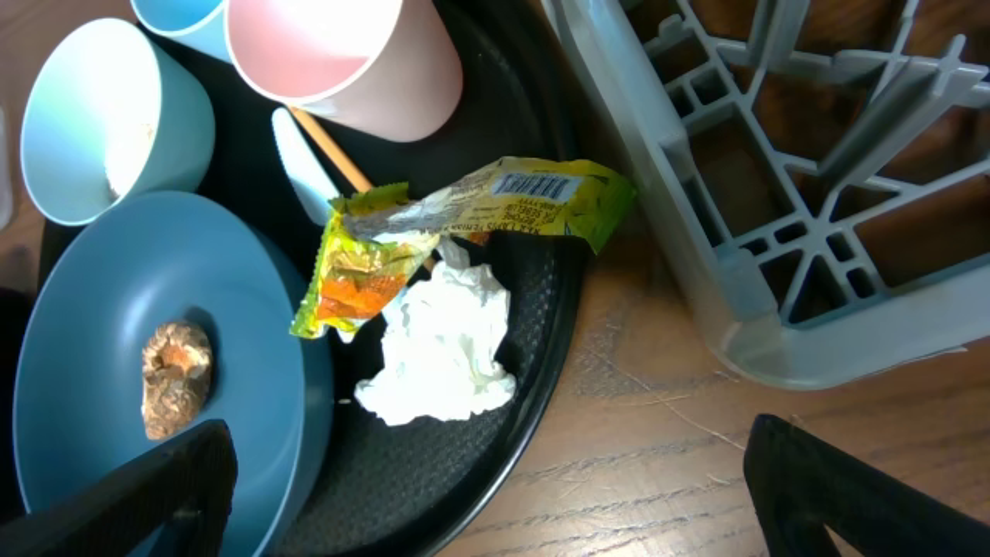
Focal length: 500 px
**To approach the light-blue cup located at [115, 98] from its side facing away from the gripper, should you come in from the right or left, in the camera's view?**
Left.

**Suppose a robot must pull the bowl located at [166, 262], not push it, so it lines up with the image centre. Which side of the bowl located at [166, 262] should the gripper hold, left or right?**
Right.

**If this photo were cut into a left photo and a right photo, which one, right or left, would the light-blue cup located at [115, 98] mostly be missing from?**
Right.

